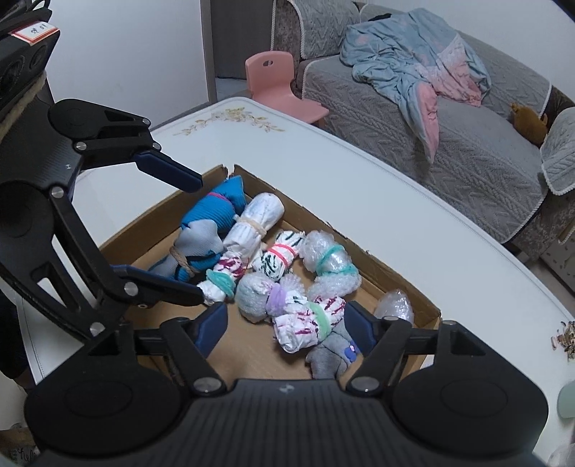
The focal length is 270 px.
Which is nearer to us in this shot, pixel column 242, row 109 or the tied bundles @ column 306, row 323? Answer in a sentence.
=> Comparing how far pixel column 242, row 109 and the tied bundles @ column 306, row 323 are from the camera, the nearer is the tied bundles @ column 306, row 323.
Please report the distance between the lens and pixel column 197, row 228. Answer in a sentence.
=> Along the camera's viewing axis, pixel column 197, row 228 is 24.8cm out.
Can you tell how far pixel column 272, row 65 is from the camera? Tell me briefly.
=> The camera is separated from pixel column 272, row 65 by 88.0cm.
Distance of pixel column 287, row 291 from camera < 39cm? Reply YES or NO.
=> YES
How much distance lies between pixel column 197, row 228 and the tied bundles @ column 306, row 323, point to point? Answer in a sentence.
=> The distance from pixel column 197, row 228 to the tied bundles @ column 306, row 323 is 13.7cm.
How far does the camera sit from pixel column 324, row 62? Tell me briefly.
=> Pixel column 324, row 62 appears at a camera distance of 96.0cm.
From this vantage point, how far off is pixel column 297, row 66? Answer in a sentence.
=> In this image, the depth of pixel column 297, row 66 is roughly 98.1cm.
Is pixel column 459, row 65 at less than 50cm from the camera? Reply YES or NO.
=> NO
